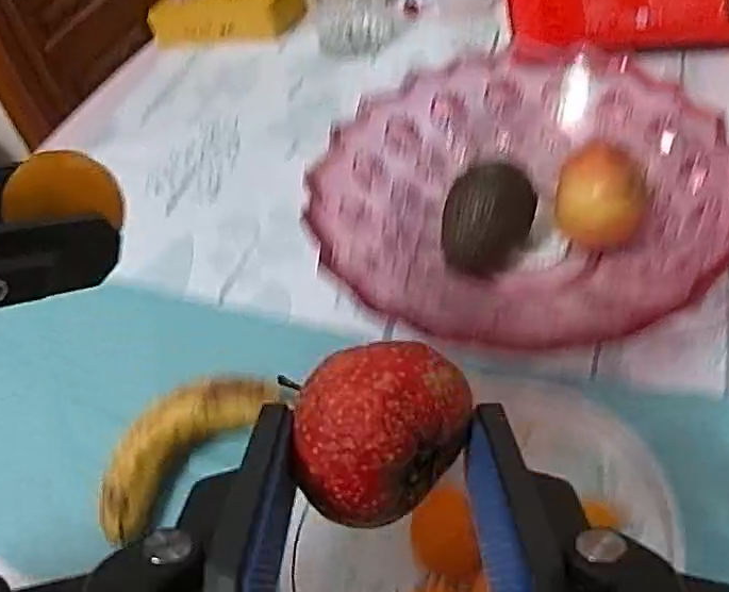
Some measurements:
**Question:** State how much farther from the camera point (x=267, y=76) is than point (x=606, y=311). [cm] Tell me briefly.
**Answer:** Estimated 28.7 cm.

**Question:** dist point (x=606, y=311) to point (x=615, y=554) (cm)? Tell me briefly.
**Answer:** They're about 29.4 cm apart.

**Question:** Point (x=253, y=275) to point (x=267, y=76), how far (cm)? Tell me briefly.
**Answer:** Estimated: 27.6 cm.

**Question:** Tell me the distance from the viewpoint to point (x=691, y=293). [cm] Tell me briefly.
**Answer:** It's about 29.0 cm away.

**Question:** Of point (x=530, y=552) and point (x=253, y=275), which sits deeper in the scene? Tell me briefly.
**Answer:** I'd go with point (x=253, y=275).

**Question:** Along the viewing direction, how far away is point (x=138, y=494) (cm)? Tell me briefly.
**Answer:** I'd estimate 34.2 cm.

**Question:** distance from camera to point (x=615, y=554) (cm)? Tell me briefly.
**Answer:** 7.6 cm or so.

